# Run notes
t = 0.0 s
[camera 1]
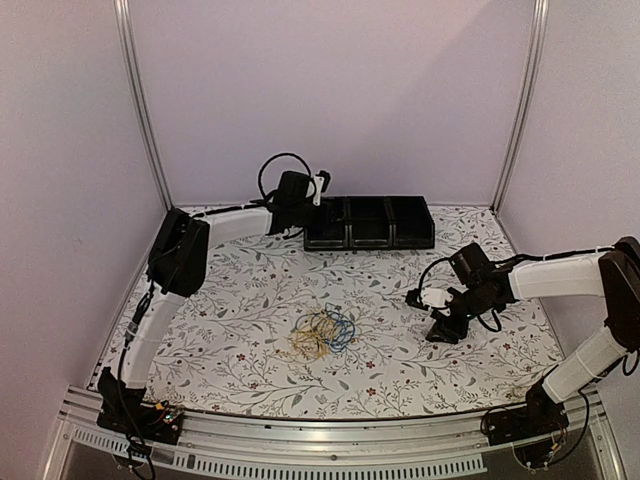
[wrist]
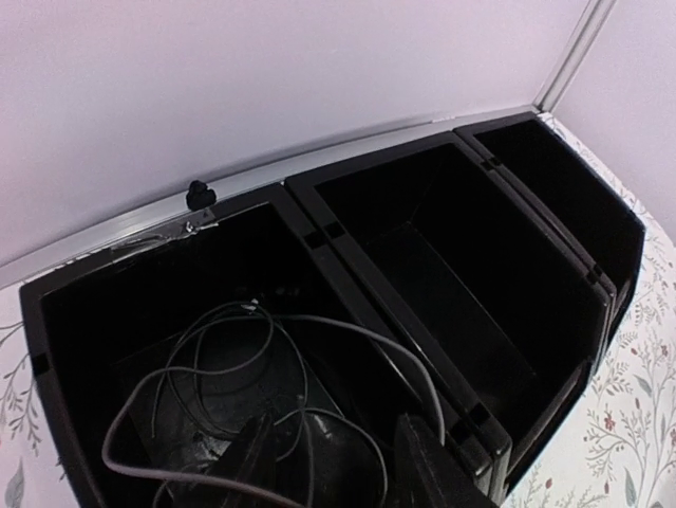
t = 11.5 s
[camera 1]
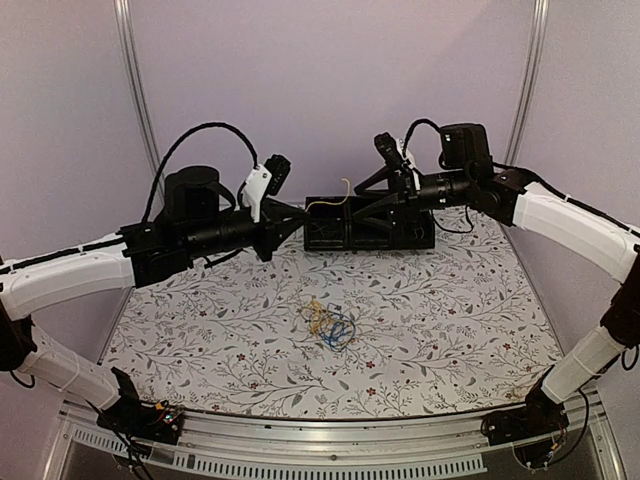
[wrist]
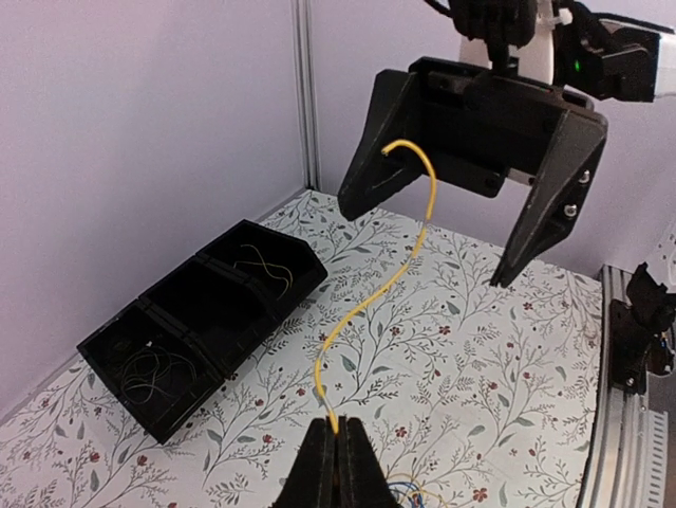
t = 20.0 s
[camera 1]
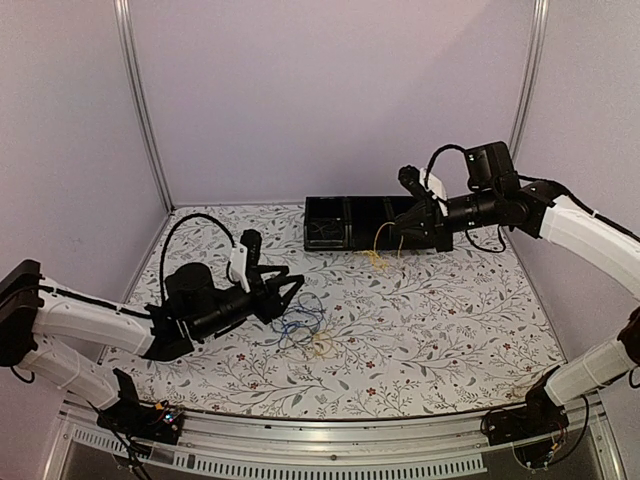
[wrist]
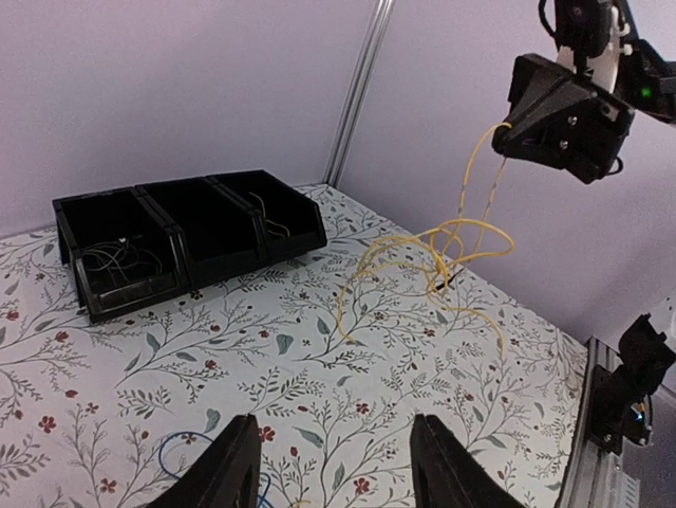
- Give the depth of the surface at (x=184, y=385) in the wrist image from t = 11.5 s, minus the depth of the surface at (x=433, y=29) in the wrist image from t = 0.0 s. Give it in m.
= 0.169
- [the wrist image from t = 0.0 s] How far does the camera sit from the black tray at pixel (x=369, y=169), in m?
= 0.173
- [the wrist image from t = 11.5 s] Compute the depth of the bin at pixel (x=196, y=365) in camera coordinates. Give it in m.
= 0.422
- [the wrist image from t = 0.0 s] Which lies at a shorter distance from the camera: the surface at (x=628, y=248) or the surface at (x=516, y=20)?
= surface at (x=628, y=248)
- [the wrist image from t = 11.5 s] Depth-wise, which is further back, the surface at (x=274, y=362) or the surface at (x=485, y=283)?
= surface at (x=485, y=283)
